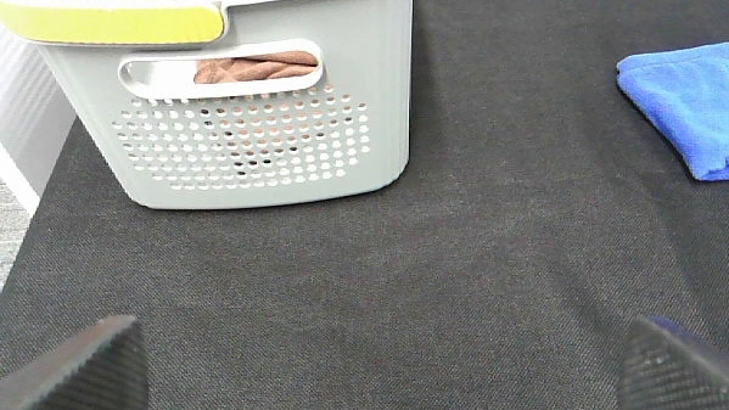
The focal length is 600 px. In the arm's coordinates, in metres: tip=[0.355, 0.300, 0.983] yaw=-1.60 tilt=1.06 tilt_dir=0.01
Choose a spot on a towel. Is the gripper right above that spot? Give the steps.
Towel: at (711, 99)
Going straight down, the gripper lands: below the picture
Offset right in the picture ~ 0.238 m
Offset up in the picture ~ 0.304 m
Picture right, in the arm's axes = (cos(yaw), sin(yaw)) = (cos(-1.60), sin(-1.60)) = (-0.029, -1.000)
Picture up, in the arm's axes = (-sin(yaw), cos(yaw)) = (1.000, -0.029)
Move = offset right * picture right + offset up * picture up = 0.238 * (-0.029, -1.000) + 0.304 * (1.000, -0.029) = (0.297, -0.247) m
New position = tip + move = (0.355, 0.300) + (0.297, -0.247) = (0.652, 0.053) m
Length of the move = sqrt(0.297**2 + (-0.247)**2) = 0.386 m
Lined up (within 0.02 m)? 0.386 >= 0.02, so no
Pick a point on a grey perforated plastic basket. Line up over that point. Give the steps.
Grey perforated plastic basket: at (268, 94)
Going straight down, the gripper lands: below the picture
Offset right in the picture ~ -0.075 m
Offset up in the picture ~ 0.221 m
Picture right, in the arm's axes = (cos(yaw), sin(yaw)) = (cos(-1.60), sin(-1.60)) = (-0.029, -1.000)
Picture up, in the arm's axes = (-sin(yaw), cos(yaw)) = (1.000, -0.029)
Move = offset right * picture right + offset up * picture up = -0.075 * (-0.029, -1.000) + 0.221 * (1.000, -0.029) = (0.223, 0.069) m
New position = tip + move = (0.355, 0.300) + (0.223, 0.069) = (0.578, 0.369) m
Length of the move = sqrt(0.223**2 + 0.069**2) = 0.233 m
Already lined up (within 0.02 m)? 0.233 >= 0.02, so no
